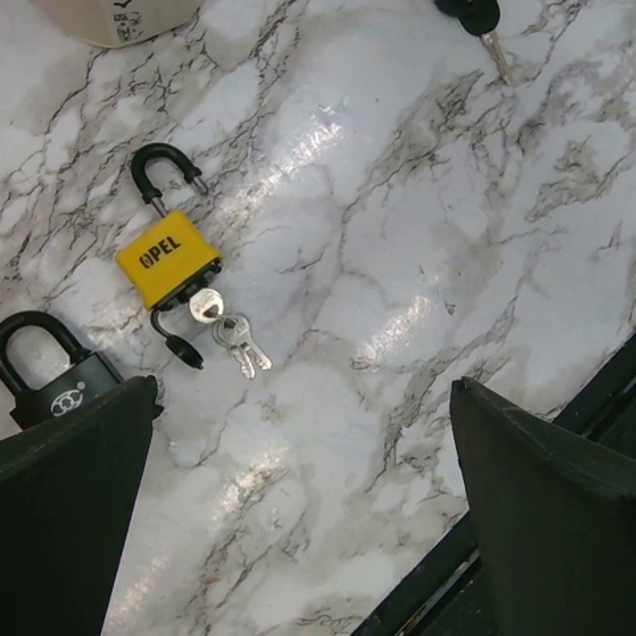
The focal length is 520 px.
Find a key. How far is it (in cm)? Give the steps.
Pixel: (207, 304)
Edges: (200, 292), (215, 322)
Size in pixels = √((215 − 200)² + (322 − 292)²) = 34 px
Physical size ≈ 1.8 cm
Distance from the camera = focal length × physical size / size in pixels = 520 × 1.8 / 34 = 27.5 cm
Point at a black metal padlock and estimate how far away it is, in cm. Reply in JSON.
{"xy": [92, 376], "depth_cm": 26.6}
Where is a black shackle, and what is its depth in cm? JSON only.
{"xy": [27, 318], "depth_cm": 26.9}
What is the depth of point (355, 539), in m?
0.324
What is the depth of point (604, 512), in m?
0.068
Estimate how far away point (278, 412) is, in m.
0.311
